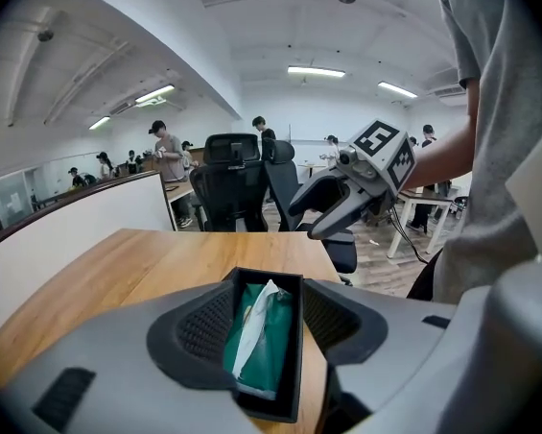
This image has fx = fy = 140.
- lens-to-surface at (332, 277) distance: 352 millimeters
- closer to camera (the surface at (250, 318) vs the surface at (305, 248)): the surface at (250, 318)
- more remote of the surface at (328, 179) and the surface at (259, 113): the surface at (259, 113)
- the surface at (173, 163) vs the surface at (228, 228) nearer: the surface at (228, 228)
